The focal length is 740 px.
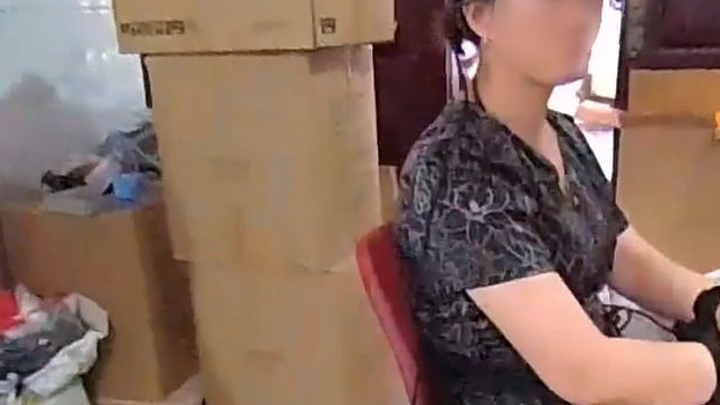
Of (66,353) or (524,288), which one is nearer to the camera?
(524,288)

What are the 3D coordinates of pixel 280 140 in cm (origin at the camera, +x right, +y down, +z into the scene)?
(-18.2, -13.9, 170.4)

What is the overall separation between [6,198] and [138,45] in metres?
0.56

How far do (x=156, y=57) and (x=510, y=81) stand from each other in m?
1.06

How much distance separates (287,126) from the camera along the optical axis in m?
1.69

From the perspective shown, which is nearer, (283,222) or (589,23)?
(589,23)

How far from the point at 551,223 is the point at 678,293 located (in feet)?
0.97

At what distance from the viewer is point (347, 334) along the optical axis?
1.80 metres

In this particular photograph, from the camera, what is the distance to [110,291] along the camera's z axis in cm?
191.4

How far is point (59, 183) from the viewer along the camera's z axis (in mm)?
1979

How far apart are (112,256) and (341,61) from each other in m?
0.78

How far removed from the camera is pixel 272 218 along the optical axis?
1763 mm

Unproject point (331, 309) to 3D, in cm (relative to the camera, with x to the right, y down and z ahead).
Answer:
(-7.0, 26.3, 179.6)

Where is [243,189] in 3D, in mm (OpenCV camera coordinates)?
(-278, -30, 1774)

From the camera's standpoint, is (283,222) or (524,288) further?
(283,222)

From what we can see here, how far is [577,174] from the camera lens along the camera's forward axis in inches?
40.71

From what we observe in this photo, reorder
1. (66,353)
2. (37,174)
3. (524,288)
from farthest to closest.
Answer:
(37,174) > (66,353) > (524,288)

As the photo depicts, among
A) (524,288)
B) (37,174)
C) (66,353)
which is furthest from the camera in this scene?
(37,174)

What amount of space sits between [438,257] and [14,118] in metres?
1.43

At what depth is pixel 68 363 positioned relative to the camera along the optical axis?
1759mm

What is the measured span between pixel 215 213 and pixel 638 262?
1.06 meters

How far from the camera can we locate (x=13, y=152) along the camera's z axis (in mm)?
1903

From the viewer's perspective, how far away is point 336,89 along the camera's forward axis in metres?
1.73
